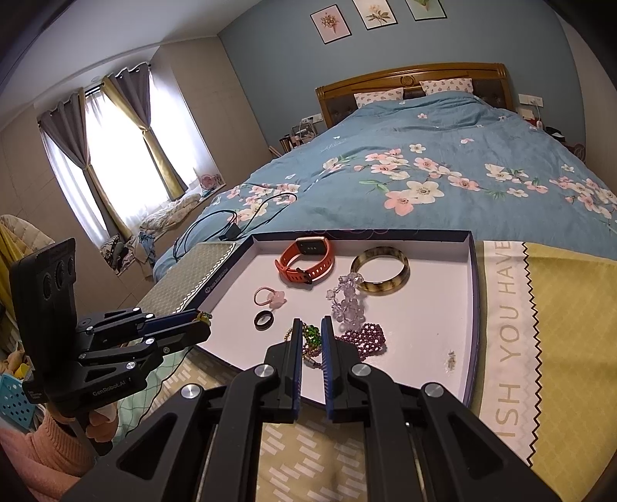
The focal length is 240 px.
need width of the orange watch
6.8 cm

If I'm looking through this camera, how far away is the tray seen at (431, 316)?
18.1 cm

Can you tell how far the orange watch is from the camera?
30.0 cm

